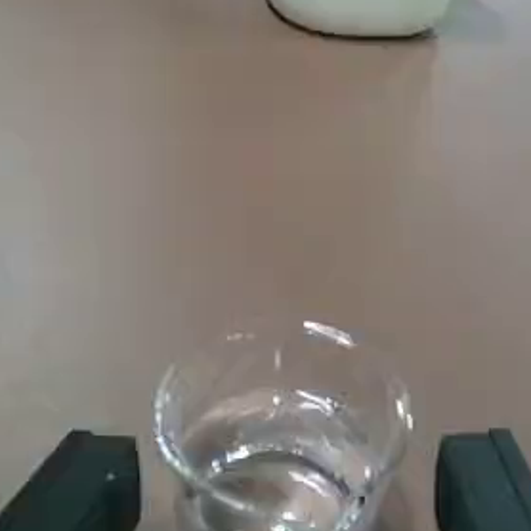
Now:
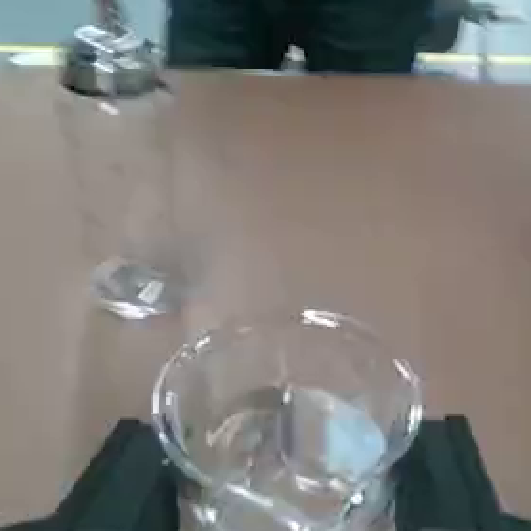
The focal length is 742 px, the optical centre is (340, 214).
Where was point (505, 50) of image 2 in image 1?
out of view
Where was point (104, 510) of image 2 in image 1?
on the gripper
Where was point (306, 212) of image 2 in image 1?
out of view
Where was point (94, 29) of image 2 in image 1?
out of view
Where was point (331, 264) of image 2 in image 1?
out of view
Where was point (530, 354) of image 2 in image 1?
[99, 107]
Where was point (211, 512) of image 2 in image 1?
moved
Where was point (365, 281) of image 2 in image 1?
out of view
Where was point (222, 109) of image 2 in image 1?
out of view
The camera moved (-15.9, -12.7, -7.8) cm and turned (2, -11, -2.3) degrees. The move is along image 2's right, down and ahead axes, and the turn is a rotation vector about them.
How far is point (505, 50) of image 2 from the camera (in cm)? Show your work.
Match in image 1: out of view, so can't triangulate
Depth ≈ 285.6 cm
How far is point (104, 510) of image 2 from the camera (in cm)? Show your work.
Match in image 1: it moves with the camera, so can't triangulate
Depth ≈ 11.2 cm
